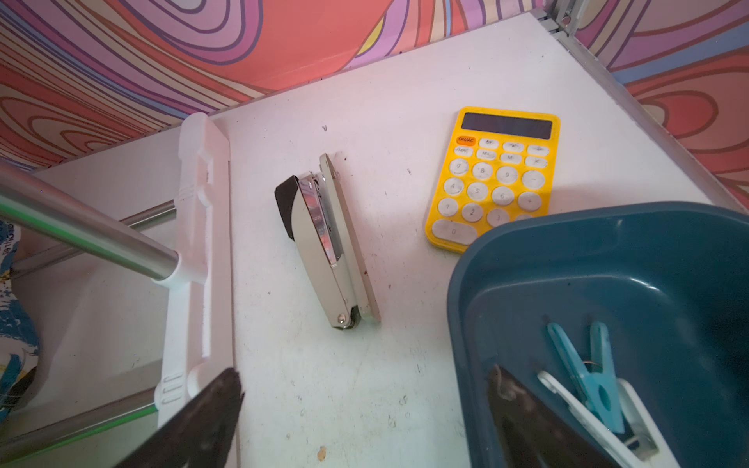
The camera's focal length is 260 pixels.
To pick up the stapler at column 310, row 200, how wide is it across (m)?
0.05
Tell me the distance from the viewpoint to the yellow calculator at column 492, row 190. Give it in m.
0.22
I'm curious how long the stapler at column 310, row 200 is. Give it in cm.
14
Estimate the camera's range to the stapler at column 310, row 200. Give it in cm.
24
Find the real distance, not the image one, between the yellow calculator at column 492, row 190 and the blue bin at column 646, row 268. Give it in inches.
4
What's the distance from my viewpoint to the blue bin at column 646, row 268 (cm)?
17
